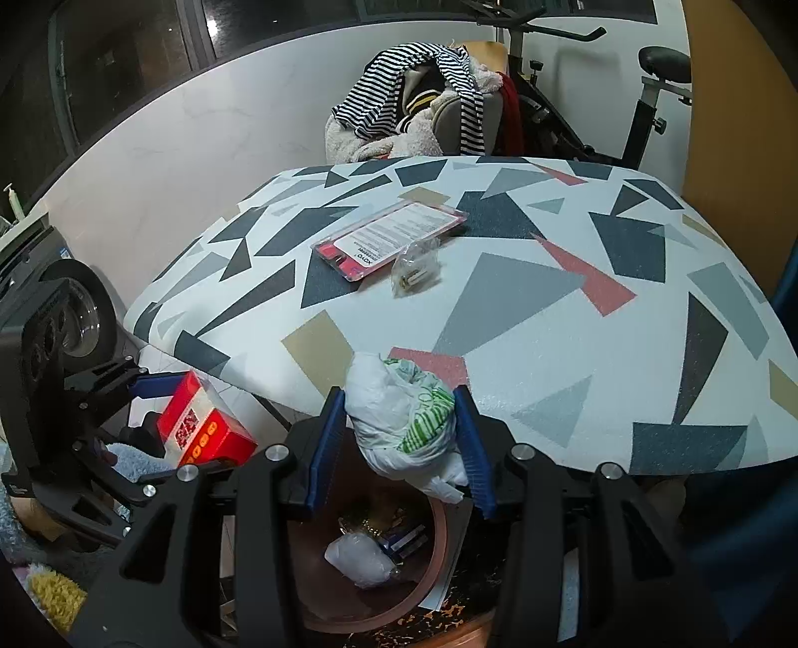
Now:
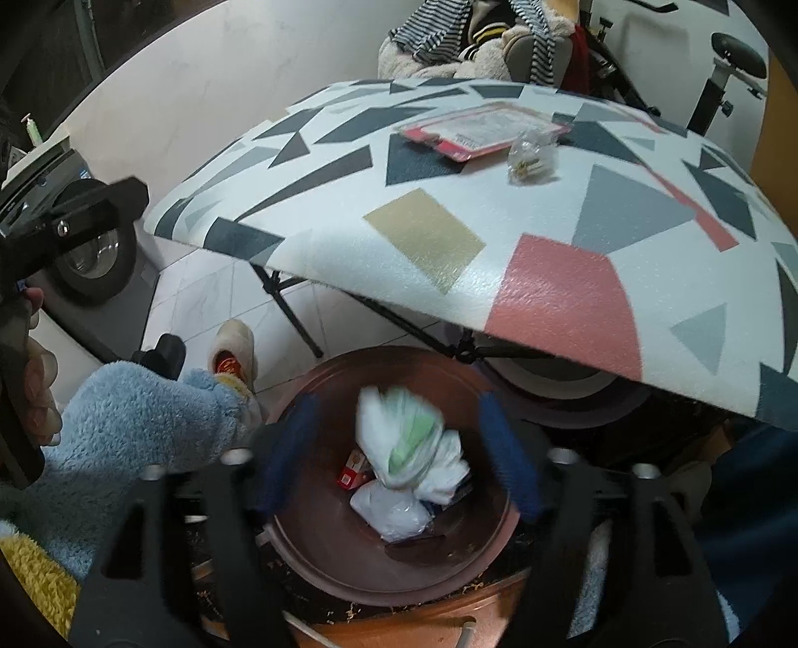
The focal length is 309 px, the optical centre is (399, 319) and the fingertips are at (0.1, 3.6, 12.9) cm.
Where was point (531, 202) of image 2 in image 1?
[408, 313]
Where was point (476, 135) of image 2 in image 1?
[374, 248]
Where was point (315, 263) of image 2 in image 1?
[250, 381]
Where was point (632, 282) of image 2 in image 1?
[481, 379]
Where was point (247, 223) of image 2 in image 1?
[203, 340]
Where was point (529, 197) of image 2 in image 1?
[407, 308]
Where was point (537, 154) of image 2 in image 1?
[413, 267]
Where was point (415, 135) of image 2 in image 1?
[326, 252]
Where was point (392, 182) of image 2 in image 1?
[306, 304]
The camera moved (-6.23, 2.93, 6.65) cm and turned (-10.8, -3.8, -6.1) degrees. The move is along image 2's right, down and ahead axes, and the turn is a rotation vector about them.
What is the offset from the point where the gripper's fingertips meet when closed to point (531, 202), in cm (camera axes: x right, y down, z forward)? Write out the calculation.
Match in image 1: (408, 313)
Lens distortion: too large to triangulate
Estimated depth ≈ 18.5 cm
Right of the camera ≈ 9.0 cm
Down from the camera ≈ -8.0 cm
From the fingertips = (right, down, depth) - fingertips = (9.0, -8.0, 18.5) - (0.1, 3.6, 12.9) = (8.9, -11.6, 5.6) cm
If I closed now, would that point be between the fingertips? no
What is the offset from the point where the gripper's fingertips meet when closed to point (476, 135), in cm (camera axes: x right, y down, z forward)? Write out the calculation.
Match in image 1: (374, 248)
Lens distortion: too large to triangulate
Estimated depth ≈ 23.6 cm
Right of the camera ≈ 7.0 cm
Down from the camera ≈ -16.6 cm
From the fingertips = (right, down, depth) - fingertips = (7.0, -16.6, 23.6) - (0.1, 3.6, 12.9) = (6.9, -20.2, 10.7) cm
If I closed now, would that point be between the fingertips? no
